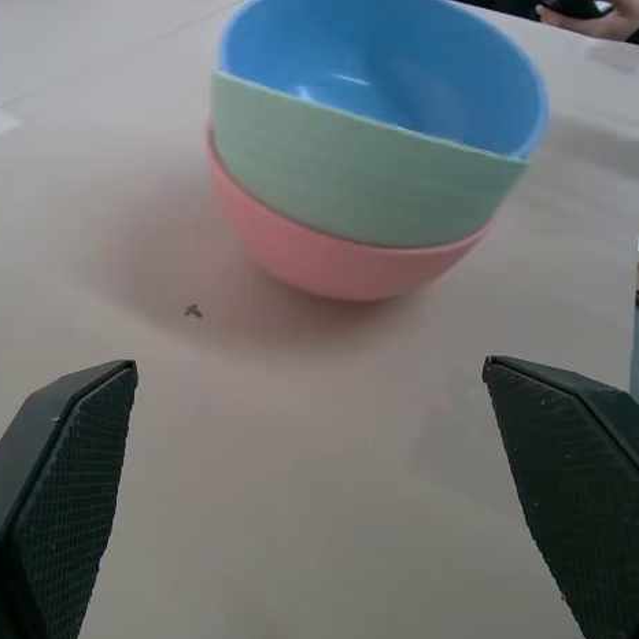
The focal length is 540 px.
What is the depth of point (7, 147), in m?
0.33
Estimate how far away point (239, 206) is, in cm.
21.8
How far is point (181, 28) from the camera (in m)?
0.50
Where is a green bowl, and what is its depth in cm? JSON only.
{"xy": [350, 170], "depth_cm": 18.3}
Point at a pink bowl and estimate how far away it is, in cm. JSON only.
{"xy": [342, 259], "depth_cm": 21.1}
